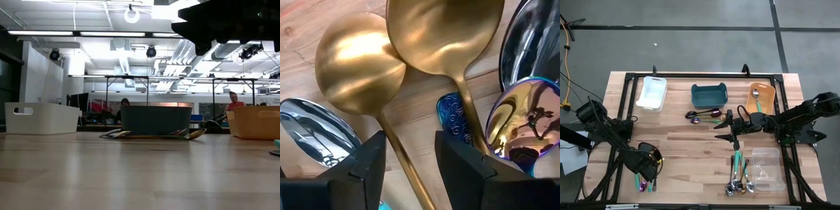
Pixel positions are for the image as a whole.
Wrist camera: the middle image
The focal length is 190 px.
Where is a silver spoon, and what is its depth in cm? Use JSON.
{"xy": [315, 131], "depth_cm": 11.5}
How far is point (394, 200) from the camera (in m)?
0.126
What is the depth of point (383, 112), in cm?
10.1
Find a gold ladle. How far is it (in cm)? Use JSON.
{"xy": [360, 64], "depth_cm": 8.9}
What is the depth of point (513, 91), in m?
0.087
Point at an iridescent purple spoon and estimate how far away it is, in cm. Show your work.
Location: (526, 119)
Opposite edges: (497, 155), (558, 86)
Size in the image = √((558 − 497)² + (155 − 86)²) = 92 px
Real size ≈ 4.2 cm
Distance from the camera = focal length × real size / size in the image = 190 × 4.2 / 92 = 8.7 cm
